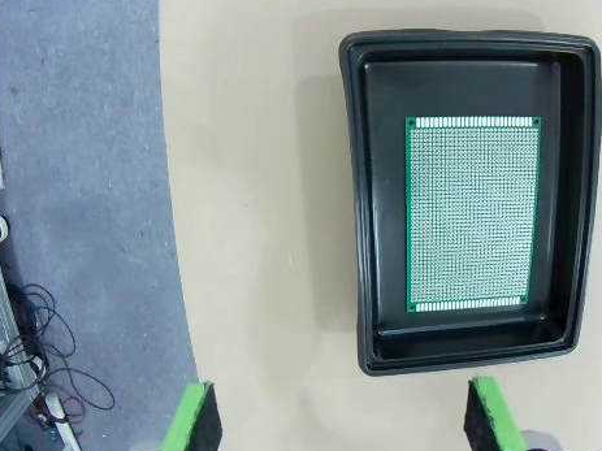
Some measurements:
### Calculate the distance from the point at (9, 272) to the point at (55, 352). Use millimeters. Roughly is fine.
318

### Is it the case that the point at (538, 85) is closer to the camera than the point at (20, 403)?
Yes

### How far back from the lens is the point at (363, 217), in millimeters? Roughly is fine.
235

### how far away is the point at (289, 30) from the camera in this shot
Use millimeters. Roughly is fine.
241

